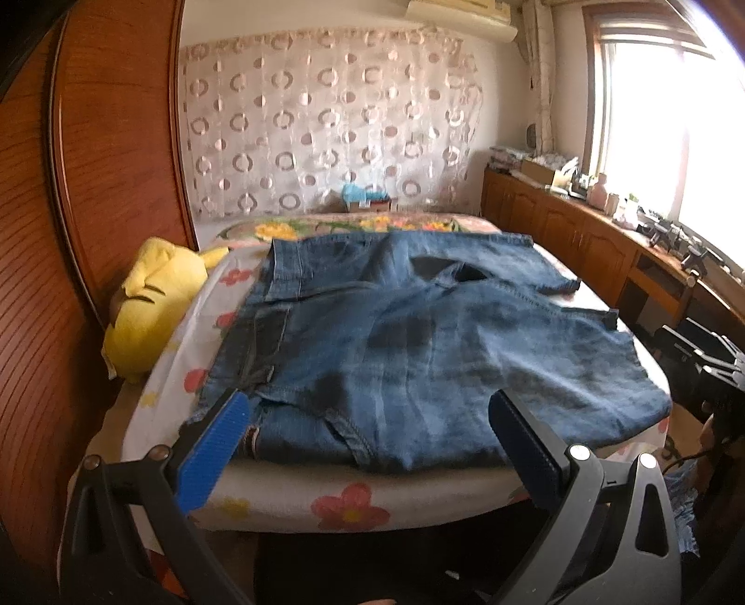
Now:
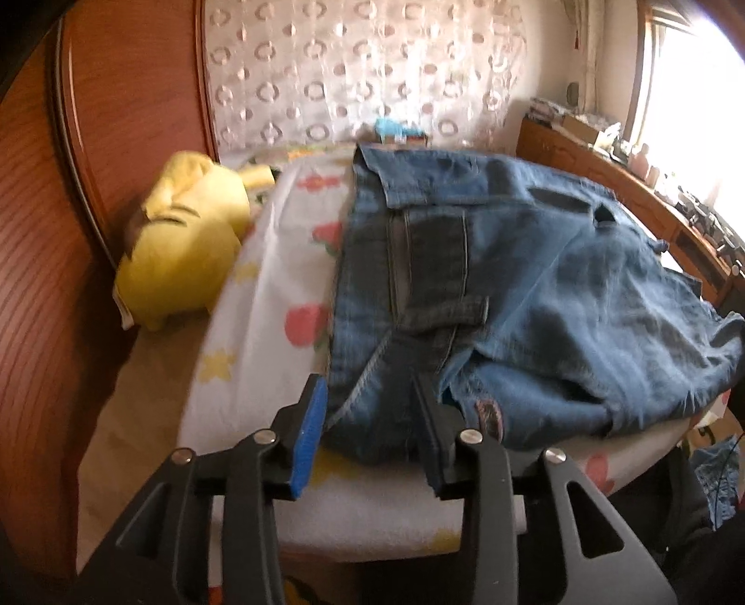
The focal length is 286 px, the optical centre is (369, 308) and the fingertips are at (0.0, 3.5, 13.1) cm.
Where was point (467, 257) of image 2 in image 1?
[282, 338]
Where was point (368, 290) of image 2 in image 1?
[231, 360]
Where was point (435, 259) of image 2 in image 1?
[268, 340]
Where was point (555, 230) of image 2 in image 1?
[365, 307]
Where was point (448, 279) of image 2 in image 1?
[268, 354]
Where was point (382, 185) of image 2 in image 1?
[272, 279]
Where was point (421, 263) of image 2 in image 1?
[261, 343]
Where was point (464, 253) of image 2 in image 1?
[281, 335]
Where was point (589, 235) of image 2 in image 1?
[424, 300]
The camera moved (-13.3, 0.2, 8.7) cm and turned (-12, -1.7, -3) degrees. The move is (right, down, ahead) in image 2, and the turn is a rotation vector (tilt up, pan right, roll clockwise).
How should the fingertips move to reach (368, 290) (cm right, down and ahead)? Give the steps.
In image 1: (231, 360)
Lens distortion: too large to triangulate
Depth ≈ 18.4 cm
Right of the camera = (x − centre x) × depth ÷ focal length = (368 − 369) × 18.4 ÷ 286 = -0.1 cm
Down from the camera = (y − centre y) × depth ÷ focal length = (290 − 308) × 18.4 ÷ 286 = -1.2 cm
Offset = (right, down, depth) − fingertips = (-0.1, -1.2, 18.4) − (0.0, 3.5, 13.1) = (-0.1, -4.7, 5.3) cm
If I closed now, would that point be between the fingertips? no
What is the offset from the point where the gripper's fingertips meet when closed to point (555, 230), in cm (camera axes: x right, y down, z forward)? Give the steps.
In image 1: (365, 307)
Lens distortion: too large to triangulate
Depth ≈ 17.0 cm
Right of the camera ≈ 13.5 cm
Down from the camera ≈ -5.7 cm
Offset = (right, down, depth) − fingertips = (13.5, -5.7, 17.0) − (0.0, 3.5, 13.1) = (13.5, -9.2, 3.9) cm
If I closed now, would that point be between the fingertips? no
